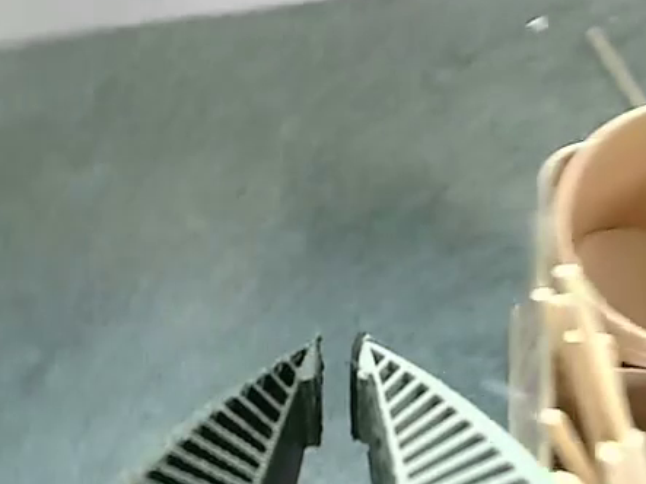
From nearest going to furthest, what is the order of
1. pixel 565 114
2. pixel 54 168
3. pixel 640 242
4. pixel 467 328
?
1. pixel 640 242
2. pixel 467 328
3. pixel 565 114
4. pixel 54 168

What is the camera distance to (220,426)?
10.5 cm

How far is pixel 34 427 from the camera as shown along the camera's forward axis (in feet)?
1.27

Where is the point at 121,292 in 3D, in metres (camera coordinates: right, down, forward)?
(-0.124, 0.031, 0.412)

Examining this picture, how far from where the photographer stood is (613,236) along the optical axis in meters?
0.25

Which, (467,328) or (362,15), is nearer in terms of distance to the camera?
(467,328)

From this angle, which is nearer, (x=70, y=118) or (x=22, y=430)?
(x=22, y=430)

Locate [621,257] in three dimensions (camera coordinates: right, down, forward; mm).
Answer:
(114, 6, 248)

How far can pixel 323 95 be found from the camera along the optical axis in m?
0.44

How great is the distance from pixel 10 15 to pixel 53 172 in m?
0.11

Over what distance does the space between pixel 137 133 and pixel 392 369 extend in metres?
0.38

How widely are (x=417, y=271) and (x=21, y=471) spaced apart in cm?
25.2

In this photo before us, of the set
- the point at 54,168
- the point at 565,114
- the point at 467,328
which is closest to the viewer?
the point at 467,328

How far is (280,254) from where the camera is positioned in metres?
0.40

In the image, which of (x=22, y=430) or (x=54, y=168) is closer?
(x=22, y=430)

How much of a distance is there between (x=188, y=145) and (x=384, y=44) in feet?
0.49

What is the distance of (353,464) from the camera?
34.4 centimetres

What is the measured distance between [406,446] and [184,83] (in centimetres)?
41.3

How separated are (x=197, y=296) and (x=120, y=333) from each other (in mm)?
51

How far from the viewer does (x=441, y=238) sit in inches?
15.24

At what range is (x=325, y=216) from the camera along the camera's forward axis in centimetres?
40.7

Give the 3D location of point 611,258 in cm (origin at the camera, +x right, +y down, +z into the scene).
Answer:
(11.0, 0.6, 24.8)

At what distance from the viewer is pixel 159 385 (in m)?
0.38
